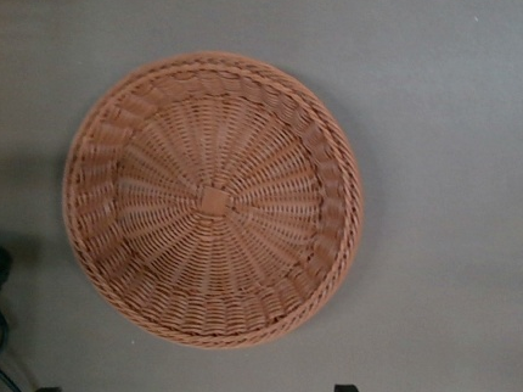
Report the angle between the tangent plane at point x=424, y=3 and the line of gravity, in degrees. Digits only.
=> 90
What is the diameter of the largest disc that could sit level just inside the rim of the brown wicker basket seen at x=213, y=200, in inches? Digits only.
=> 10.7
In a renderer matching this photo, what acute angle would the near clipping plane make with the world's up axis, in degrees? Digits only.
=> 79
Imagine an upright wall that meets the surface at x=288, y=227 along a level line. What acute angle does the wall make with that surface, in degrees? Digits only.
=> 89
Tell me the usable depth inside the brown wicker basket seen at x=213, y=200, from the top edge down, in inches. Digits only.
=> 1.7
